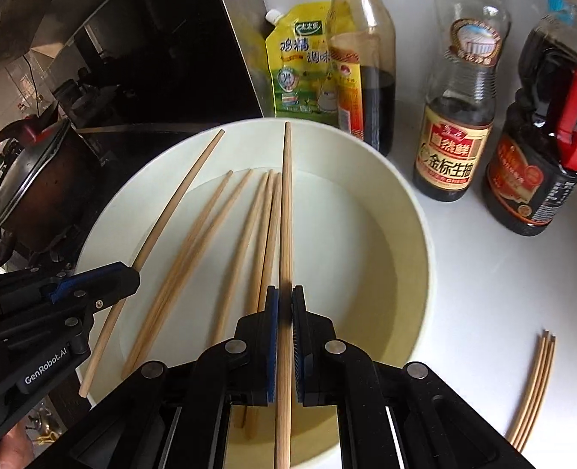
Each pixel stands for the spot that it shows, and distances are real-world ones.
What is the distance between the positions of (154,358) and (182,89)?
0.38 m

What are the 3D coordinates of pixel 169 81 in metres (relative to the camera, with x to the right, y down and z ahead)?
(-0.191, -0.248, 0.341)

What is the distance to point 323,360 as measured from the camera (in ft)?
0.25

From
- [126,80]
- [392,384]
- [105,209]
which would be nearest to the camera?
[392,384]

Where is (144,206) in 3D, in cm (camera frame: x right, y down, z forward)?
(-15.8, -3.1, 25.8)

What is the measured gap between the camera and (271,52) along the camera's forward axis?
11.70 inches

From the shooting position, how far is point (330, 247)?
0.706ft

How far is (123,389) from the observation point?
0.05 m

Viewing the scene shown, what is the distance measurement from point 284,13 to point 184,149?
0.744 ft

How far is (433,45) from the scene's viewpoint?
213 mm

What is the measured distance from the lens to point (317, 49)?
27.7 centimetres

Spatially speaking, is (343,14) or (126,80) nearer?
(343,14)

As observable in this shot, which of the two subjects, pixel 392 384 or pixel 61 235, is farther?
pixel 61 235

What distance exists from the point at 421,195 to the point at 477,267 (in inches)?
3.80

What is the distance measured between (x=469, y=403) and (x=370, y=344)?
10.9 cm

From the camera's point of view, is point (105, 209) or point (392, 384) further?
point (105, 209)

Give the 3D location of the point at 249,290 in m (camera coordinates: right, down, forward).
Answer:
(-0.032, 0.045, 0.208)

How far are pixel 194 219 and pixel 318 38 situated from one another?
0.891 ft

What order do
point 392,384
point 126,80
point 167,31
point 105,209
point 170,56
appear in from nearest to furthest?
point 392,384
point 105,209
point 167,31
point 170,56
point 126,80

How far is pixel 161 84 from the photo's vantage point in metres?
0.35

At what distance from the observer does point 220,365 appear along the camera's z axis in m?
0.07

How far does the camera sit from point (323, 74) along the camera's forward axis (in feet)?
0.97

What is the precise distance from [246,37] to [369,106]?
17.9 cm
